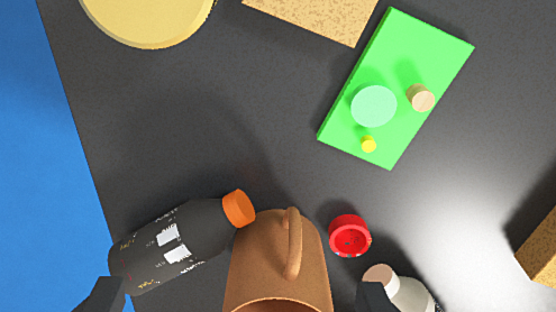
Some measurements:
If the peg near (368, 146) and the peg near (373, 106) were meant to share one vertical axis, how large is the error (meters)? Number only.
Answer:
0.034
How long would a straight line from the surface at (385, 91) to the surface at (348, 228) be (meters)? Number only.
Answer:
0.130
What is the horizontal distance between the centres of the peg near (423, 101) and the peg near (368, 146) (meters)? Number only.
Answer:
0.053
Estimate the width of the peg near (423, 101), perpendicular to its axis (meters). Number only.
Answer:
0.016
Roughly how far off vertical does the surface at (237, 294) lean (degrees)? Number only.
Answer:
1
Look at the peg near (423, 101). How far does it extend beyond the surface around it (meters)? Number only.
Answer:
0.017
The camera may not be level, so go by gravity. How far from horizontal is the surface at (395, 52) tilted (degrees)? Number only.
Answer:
0
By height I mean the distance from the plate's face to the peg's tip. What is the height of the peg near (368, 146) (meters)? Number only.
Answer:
0.009
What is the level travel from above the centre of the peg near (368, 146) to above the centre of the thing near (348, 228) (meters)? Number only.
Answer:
0.097
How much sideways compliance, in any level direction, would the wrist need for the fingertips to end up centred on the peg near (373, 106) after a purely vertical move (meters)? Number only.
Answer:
0.086
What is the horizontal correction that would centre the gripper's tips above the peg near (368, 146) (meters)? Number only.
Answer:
0.094
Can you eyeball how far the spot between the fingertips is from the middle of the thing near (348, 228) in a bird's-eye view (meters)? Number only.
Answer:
0.158
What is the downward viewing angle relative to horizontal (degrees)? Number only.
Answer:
62
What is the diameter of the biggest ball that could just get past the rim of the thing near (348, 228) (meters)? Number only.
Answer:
0.029
